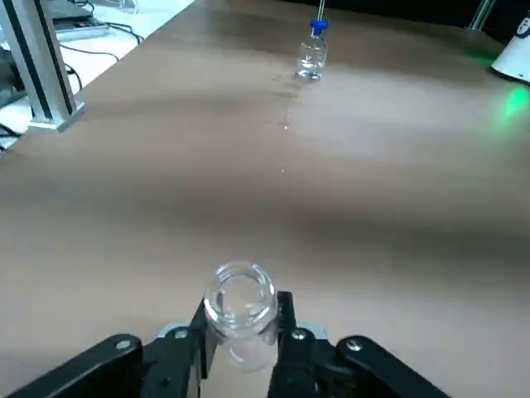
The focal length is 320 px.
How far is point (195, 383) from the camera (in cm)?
10.8
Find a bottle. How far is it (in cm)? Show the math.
Location: (313, 49)
Edges: (301, 47), (326, 50)
Size in pixels = √((326 - 301)² + (50 - 47)²) = 25 px
Actual size ≈ 5.4 cm
Distance = focal length × actual size / size in pixels = 320 × 5.4 / 25 = 69.1 cm
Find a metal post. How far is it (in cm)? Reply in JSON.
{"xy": [26, 22], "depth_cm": 35.8}
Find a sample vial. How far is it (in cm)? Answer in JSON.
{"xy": [240, 296], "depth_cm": 14.4}
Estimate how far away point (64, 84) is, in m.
0.431
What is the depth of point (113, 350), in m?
0.099
